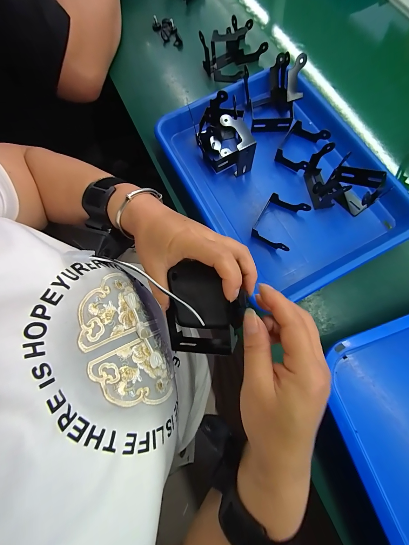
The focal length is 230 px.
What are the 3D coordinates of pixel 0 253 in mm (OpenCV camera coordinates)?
(-151, -16, 180)

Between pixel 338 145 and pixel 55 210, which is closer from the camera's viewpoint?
pixel 55 210

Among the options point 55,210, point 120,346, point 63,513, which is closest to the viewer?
point 63,513

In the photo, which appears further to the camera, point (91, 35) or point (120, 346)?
point (91, 35)

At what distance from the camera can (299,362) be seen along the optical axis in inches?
6.42

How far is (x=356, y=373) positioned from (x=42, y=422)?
30.3 centimetres

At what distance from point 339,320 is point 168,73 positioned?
0.499m

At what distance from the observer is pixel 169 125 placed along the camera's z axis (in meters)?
0.351

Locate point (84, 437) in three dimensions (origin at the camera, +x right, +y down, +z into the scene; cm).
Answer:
(-8.7, 11.9, 18.3)

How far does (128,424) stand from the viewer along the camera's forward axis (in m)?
0.203

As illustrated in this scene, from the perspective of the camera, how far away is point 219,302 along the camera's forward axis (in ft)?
0.714

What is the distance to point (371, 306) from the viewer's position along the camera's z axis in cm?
28.7

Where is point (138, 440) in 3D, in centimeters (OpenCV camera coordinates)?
(-5.3, 13.6, 20.3)

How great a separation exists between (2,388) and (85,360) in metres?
0.055

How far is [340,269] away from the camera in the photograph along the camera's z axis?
27.3 cm

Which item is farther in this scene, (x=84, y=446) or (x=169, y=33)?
(x=169, y=33)

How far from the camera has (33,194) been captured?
265 mm

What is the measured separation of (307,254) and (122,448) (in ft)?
0.915

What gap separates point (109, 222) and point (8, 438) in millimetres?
191

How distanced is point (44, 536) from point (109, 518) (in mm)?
41

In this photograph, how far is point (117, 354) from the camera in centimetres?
22.2

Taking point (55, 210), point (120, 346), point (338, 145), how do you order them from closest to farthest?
1. point (120, 346)
2. point (55, 210)
3. point (338, 145)

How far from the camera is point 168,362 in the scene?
264 mm
